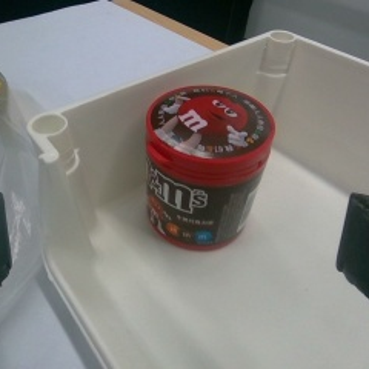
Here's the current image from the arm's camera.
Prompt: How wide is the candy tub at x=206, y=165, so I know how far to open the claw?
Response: about 5.6 cm

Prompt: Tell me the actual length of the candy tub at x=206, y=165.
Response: about 9.2 cm

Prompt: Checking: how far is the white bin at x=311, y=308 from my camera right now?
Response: about 17.5 cm

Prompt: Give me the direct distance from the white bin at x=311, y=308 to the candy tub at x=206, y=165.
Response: about 9.9 cm

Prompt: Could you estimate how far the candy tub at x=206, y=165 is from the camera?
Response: about 14.8 cm

